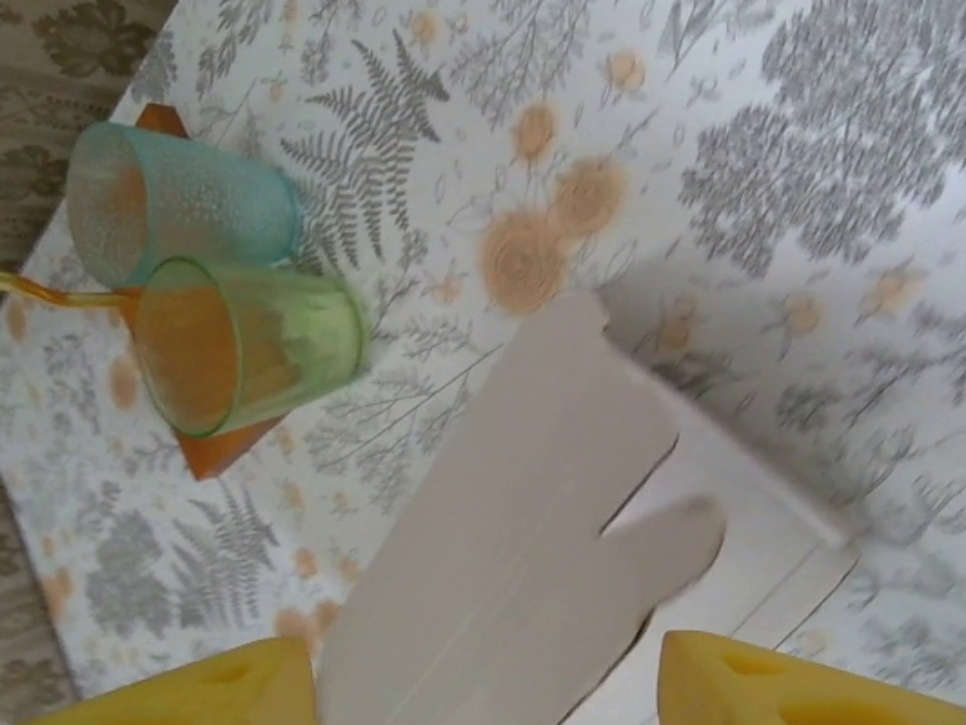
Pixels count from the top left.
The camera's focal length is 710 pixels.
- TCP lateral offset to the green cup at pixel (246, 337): 3.9 in to the left
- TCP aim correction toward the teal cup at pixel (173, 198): 5.4 in to the left; 0.7 in up
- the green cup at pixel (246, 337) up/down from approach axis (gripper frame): 1.3 in down
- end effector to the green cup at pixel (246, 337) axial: 8.6 in
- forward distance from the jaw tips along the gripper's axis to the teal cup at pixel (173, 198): 10.2 in
